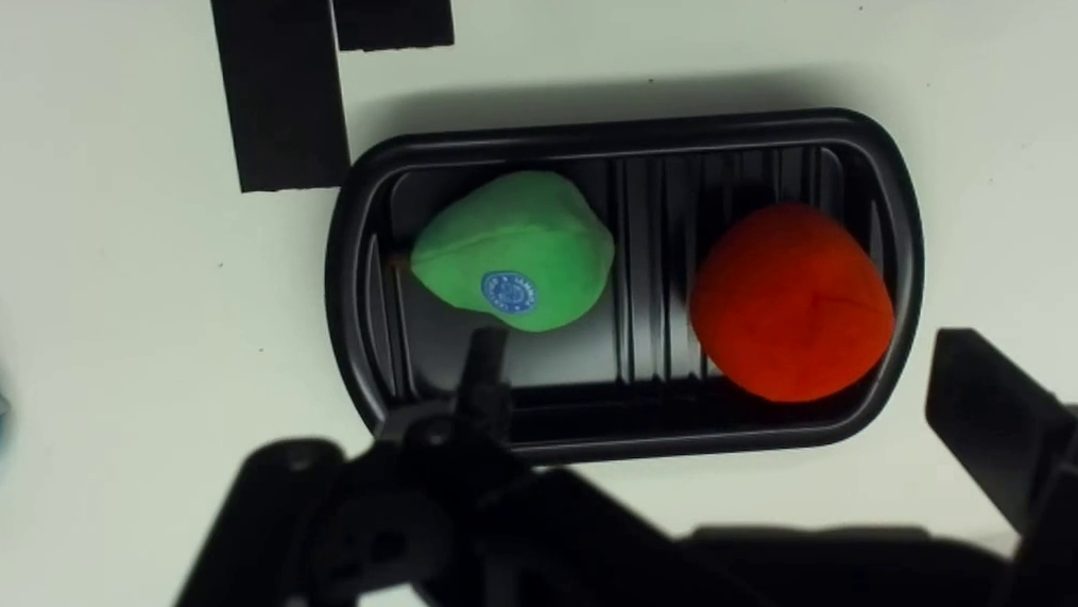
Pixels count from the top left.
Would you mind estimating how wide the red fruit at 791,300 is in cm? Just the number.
7.6
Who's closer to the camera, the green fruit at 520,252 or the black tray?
green fruit
